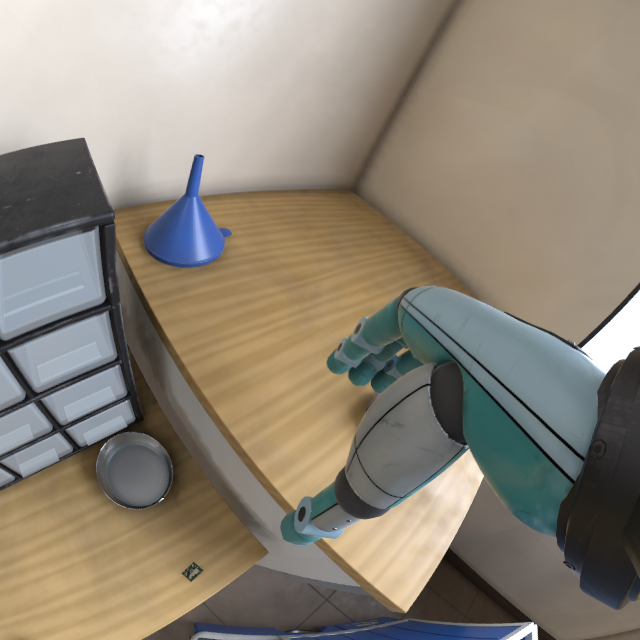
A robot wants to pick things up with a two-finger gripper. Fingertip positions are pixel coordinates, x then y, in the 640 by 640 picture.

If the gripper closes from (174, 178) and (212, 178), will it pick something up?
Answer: Yes

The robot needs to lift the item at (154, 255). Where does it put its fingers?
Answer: [[179, 178], [201, 185]]

